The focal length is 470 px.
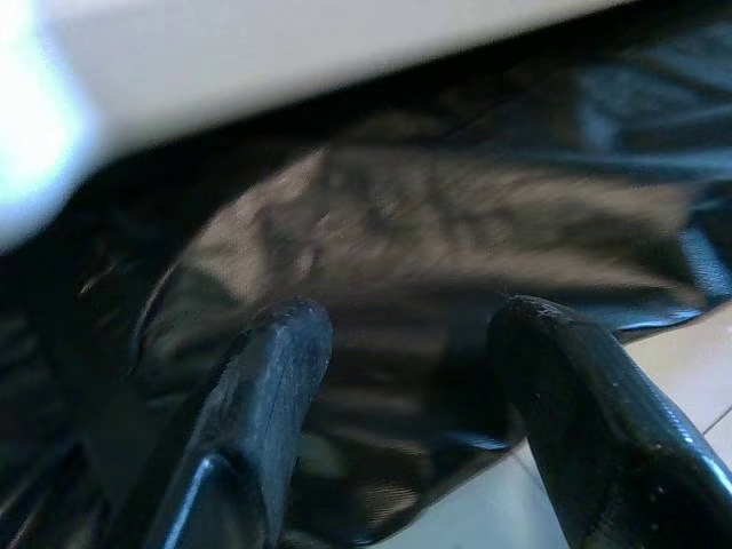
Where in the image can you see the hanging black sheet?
(436,229)

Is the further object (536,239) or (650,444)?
(536,239)

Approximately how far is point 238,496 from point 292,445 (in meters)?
0.036

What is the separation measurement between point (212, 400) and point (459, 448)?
0.063 meters

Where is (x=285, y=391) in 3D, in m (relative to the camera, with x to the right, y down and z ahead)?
(-0.013, 0.018, 0.073)

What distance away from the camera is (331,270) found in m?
0.130

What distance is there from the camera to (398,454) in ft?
0.347

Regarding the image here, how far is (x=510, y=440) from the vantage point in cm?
9.8

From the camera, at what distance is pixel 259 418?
64 mm

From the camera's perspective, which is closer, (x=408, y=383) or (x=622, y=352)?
(x=622, y=352)

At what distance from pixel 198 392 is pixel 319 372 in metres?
0.030

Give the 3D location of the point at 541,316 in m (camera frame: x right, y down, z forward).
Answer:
(0.029, 0.007, 0.079)

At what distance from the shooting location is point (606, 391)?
0.063 meters

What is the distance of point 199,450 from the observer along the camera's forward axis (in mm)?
57

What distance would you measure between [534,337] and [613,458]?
0.076 ft

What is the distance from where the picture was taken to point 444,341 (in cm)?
11.7

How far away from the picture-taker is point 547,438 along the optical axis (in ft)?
0.256

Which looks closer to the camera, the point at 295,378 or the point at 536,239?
the point at 295,378
